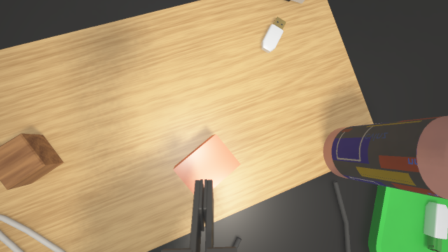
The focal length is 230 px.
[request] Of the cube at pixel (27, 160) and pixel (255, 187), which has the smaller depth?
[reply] the cube at pixel (27, 160)
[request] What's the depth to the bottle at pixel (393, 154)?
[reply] 17.2 cm
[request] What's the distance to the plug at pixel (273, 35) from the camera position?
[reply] 25.1 cm
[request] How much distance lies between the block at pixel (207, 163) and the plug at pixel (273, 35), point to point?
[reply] 15.4 cm
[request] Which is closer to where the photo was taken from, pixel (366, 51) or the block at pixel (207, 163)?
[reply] the block at pixel (207, 163)
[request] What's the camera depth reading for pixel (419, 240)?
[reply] 26.9 cm
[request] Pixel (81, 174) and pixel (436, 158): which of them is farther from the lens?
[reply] pixel (81, 174)
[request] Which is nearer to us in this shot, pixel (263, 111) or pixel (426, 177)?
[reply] pixel (426, 177)
